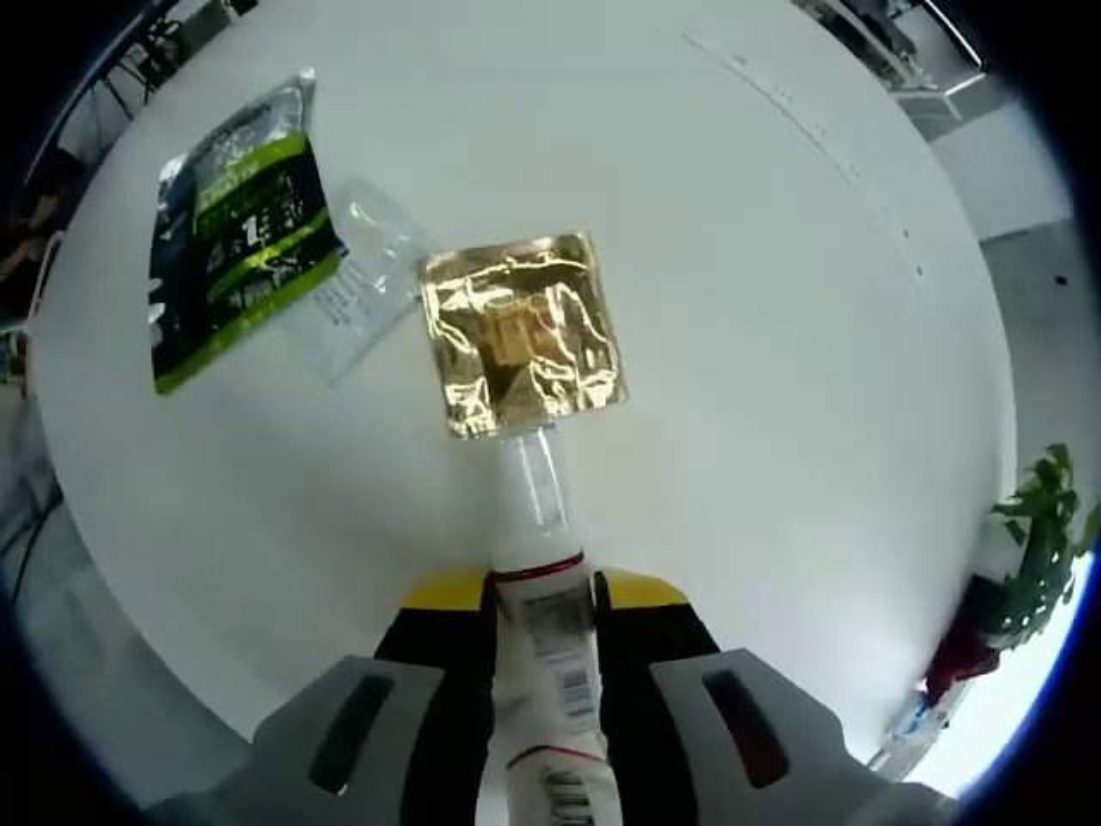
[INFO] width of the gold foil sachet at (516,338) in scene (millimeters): 64
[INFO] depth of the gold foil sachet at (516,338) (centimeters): 12
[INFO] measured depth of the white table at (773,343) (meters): 0.14
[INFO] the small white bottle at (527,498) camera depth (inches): 5
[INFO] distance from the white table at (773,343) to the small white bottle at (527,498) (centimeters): 13
